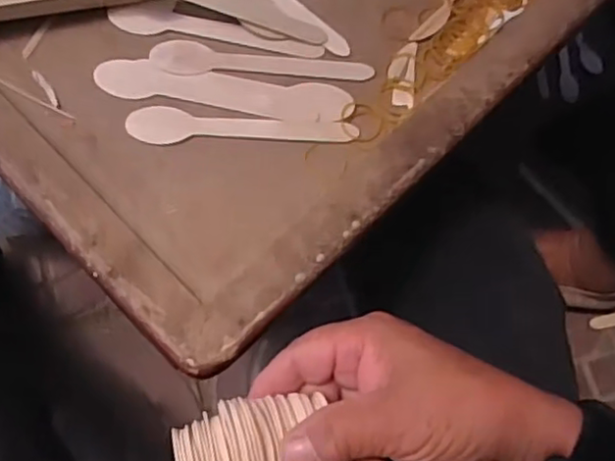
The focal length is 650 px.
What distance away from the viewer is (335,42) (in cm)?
47.7

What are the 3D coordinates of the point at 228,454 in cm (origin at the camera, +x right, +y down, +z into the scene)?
(-3.6, 10.1, 29.2)

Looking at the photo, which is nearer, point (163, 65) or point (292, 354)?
point (292, 354)

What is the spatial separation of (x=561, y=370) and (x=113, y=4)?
1.400 ft

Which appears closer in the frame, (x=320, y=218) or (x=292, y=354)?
(x=292, y=354)

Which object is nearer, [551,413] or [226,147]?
[551,413]

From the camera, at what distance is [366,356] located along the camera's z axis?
0.305 meters

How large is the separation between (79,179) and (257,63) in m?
0.150

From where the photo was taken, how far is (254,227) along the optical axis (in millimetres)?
421

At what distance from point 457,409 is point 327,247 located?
0.156m

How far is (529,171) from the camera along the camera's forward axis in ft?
3.165

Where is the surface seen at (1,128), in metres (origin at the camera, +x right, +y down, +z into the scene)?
(-0.205, -0.069, 0.417)

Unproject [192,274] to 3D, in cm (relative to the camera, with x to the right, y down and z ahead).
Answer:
(-7.2, 2.7, 40.2)

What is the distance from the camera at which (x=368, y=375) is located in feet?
0.996

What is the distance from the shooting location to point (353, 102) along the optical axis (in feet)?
1.505

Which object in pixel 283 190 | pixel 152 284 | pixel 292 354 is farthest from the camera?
pixel 283 190

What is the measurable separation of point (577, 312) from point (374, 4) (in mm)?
591

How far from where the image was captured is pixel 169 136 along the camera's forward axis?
17.28 inches

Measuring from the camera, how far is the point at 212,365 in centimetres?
37.9

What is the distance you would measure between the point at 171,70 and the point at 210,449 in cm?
27.2

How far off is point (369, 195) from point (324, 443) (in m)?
0.183

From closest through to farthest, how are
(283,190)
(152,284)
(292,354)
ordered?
(292,354) < (152,284) < (283,190)

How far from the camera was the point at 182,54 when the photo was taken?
459mm
